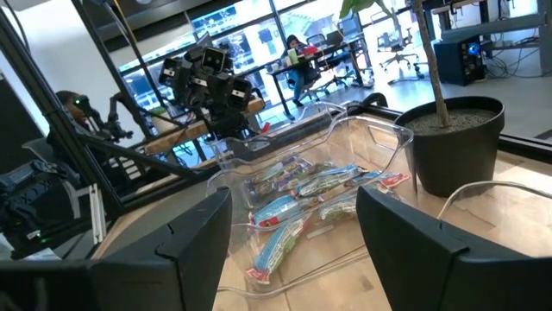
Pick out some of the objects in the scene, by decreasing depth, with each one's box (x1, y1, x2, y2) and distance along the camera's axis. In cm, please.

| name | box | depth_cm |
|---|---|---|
| office chair | [307, 34, 350, 95] | 464.7 |
| laptop | [326, 31, 343, 46] | 455.1 |
| office chair | [370, 8, 419, 73] | 452.8 |
| black computer tower | [434, 36, 485, 86] | 315.4 |
| potted plant | [149, 105, 177, 134] | 194.9 |
| snack bar wrapper | [253, 156, 298, 184] | 59.5 |
| snack bar wrapper | [277, 162, 336, 192] | 52.3 |
| snack bar wrapper | [249, 195, 322, 227] | 41.6 |
| snack bar wrapper | [247, 213, 310, 284] | 36.6 |
| black plant pot | [395, 97, 505, 197] | 32.6 |
| potted plant | [341, 0, 505, 197] | 30.5 |
| clear plastic bin | [438, 181, 552, 257] | 29.1 |

